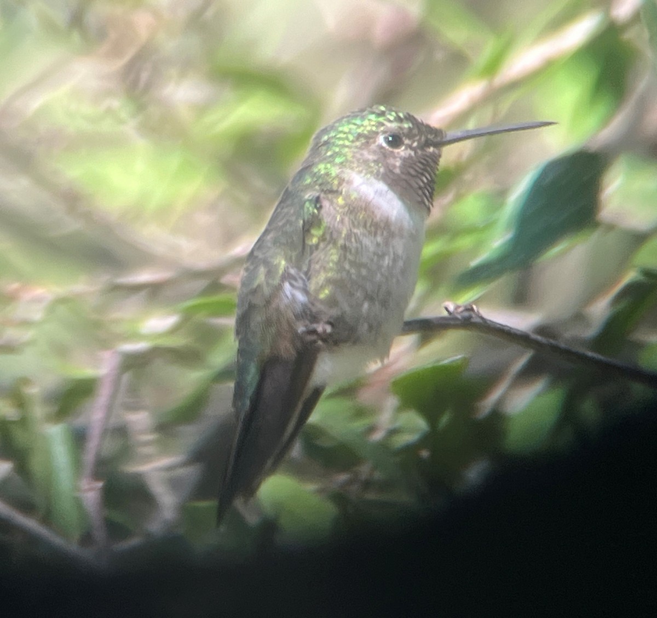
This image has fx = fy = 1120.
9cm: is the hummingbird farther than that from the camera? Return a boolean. True
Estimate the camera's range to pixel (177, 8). 18.5cm
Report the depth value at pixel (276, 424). 17.0cm
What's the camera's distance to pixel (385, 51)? 19.3cm
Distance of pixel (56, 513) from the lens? 17.8cm
